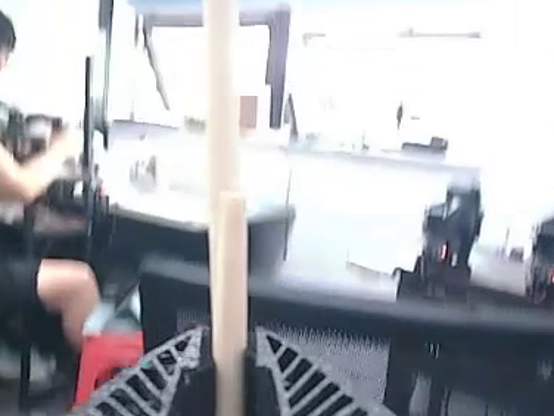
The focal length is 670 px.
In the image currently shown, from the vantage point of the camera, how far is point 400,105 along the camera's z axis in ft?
7.810

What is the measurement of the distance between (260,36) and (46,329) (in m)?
1.459

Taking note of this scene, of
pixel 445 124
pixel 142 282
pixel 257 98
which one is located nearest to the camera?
pixel 142 282

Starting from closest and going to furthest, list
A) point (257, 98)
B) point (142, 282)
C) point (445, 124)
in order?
point (142, 282), point (445, 124), point (257, 98)

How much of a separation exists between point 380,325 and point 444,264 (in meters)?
0.808

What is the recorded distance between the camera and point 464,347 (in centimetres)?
47.9

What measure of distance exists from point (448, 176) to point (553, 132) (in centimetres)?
36.0

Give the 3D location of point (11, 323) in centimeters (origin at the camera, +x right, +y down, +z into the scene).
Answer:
(-84.9, 37.0, 212.1)

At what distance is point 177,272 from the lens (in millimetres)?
498

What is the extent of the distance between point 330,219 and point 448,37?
30.41 inches

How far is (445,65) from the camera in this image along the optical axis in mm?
2284

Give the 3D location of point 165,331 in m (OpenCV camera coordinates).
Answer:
(-0.090, 0.099, 0.535)

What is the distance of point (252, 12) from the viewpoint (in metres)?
2.834

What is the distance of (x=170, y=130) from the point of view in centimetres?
292.6

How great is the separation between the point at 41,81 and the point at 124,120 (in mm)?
480

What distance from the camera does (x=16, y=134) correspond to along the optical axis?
2.094 m

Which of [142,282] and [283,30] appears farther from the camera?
[283,30]

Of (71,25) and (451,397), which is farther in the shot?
(71,25)

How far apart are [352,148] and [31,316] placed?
49.91 inches

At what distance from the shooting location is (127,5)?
311.8cm

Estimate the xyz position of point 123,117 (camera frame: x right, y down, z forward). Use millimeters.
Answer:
(-712, -419, 3100)

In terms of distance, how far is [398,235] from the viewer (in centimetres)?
238.1

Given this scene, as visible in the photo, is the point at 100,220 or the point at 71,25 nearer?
the point at 100,220
